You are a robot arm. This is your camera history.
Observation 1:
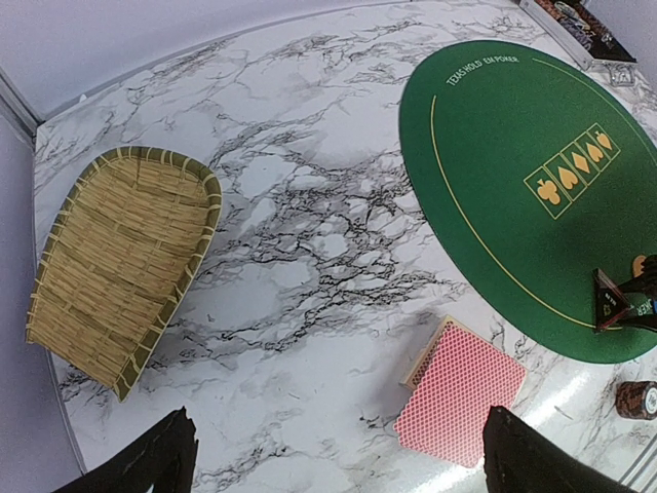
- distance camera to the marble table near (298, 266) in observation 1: 290 millimeters
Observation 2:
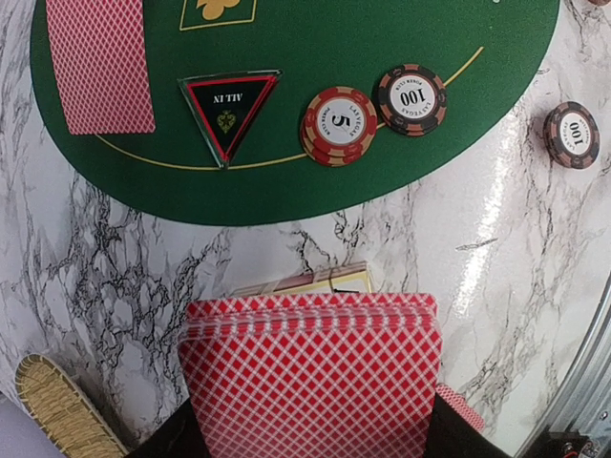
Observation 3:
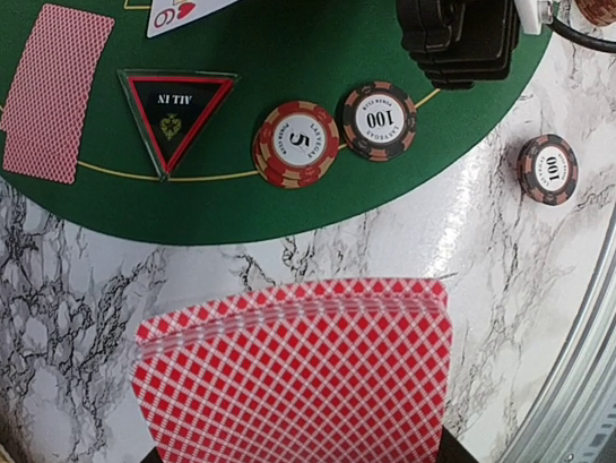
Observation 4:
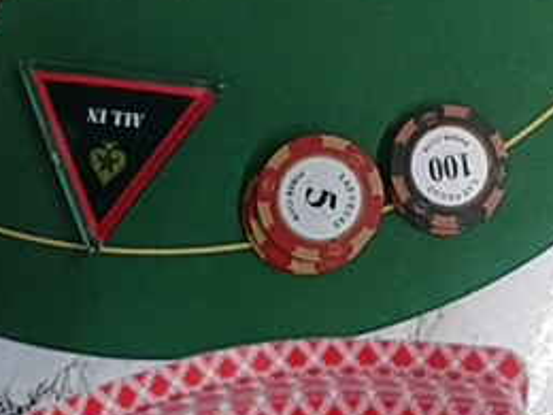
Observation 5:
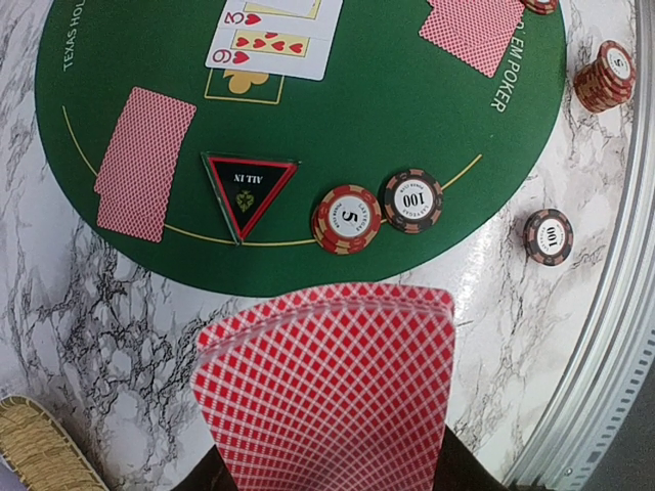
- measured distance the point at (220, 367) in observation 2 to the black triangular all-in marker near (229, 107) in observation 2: 159 millimeters
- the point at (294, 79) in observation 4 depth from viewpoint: 234 millimeters
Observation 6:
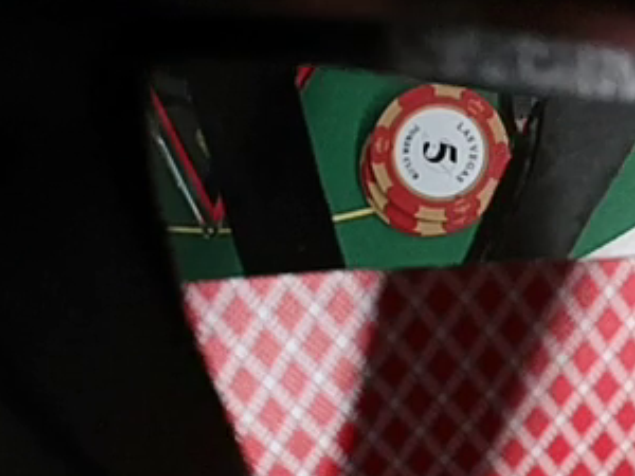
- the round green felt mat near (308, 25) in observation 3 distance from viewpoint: 187 millimeters
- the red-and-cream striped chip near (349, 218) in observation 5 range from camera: 217 millimeters
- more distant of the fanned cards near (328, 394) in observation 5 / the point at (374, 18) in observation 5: The point at (374, 18) in observation 5
